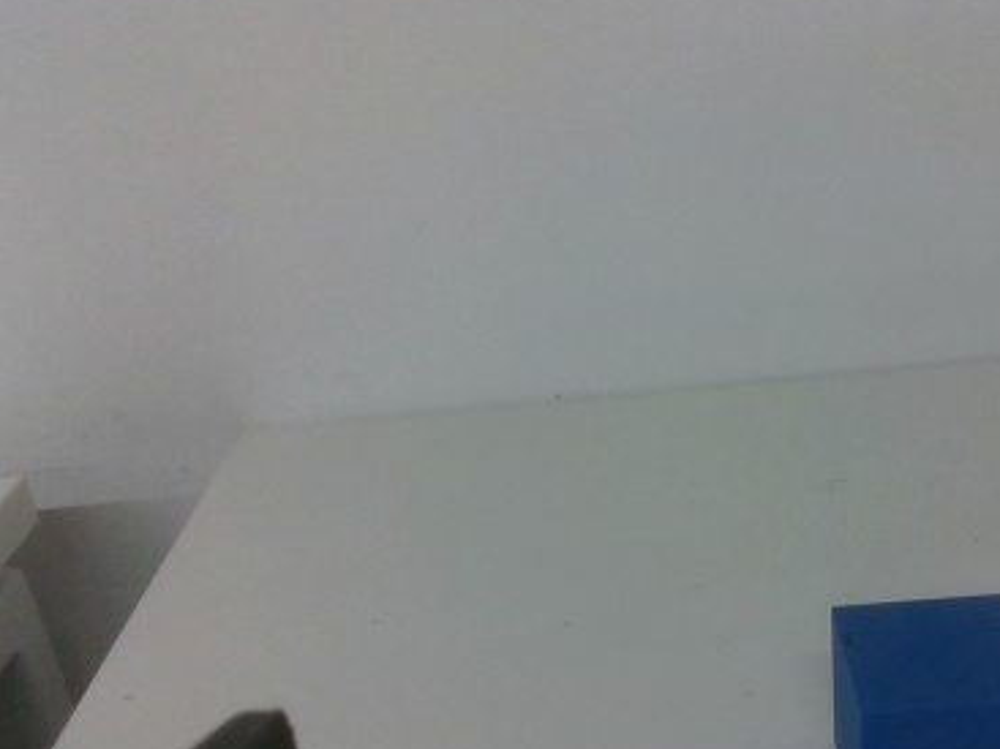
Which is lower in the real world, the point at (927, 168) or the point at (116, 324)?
the point at (116, 324)
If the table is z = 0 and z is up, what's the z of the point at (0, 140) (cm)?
roughly 16.7 centimeters
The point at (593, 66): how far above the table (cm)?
roughly 17.2 centimeters
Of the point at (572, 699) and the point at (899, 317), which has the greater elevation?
the point at (899, 317)
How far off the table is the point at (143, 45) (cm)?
roughly 20.2 centimeters
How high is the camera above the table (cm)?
roughly 25.9 centimeters
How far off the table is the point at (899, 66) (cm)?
roughly 15.7 centimeters
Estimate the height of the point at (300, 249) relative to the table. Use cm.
roughly 10.0 centimeters
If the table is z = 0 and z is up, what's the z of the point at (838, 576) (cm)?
roughly 0.0 centimeters
